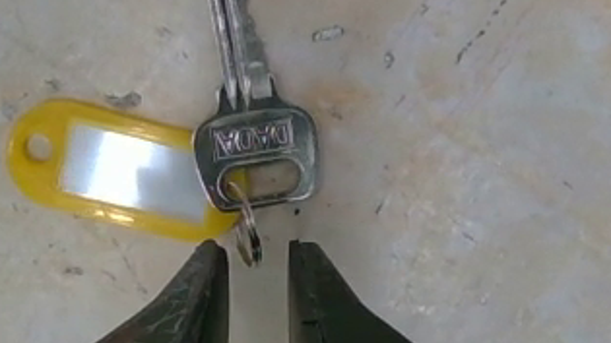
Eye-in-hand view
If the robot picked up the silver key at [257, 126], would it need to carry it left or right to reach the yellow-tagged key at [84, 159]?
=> left
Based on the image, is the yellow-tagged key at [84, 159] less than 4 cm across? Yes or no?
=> yes
